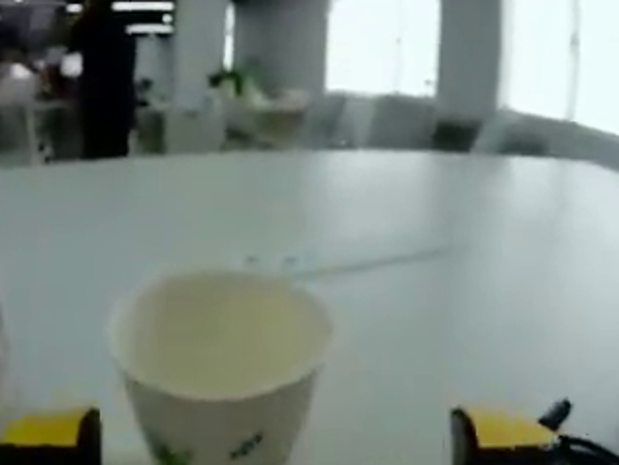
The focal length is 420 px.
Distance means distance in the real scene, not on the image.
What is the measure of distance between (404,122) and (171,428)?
8.275 ft

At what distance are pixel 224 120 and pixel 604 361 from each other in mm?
2971

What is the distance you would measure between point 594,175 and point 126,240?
1.43 metres

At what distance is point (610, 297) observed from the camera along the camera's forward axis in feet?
1.08

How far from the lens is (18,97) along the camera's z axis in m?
1.68

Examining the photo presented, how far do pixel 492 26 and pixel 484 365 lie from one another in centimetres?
294.6

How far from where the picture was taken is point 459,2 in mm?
2667

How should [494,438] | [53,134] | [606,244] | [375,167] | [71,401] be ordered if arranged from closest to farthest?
1. [494,438]
2. [71,401]
3. [606,244]
4. [375,167]
5. [53,134]

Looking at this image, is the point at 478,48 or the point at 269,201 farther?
the point at 478,48

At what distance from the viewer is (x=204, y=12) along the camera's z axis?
483.0 centimetres

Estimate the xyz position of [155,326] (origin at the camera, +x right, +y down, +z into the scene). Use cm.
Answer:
(-5.1, 3.2, 13.1)

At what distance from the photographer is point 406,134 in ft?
8.05

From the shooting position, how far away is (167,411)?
3.87 inches

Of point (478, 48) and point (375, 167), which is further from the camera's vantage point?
point (478, 48)

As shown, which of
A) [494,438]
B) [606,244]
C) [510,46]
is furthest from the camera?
[510,46]

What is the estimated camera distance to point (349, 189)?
64.1 centimetres

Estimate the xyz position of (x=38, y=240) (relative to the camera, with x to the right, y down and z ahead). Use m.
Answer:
(-0.278, 0.008, 0.364)

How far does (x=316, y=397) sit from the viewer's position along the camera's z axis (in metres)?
0.20

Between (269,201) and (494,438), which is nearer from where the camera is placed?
(494,438)

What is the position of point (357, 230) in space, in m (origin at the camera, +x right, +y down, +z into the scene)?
(0.053, -0.002, 0.461)

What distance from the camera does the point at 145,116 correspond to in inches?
106.32

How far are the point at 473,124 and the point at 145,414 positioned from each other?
272.3 cm

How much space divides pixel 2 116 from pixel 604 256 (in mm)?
2361
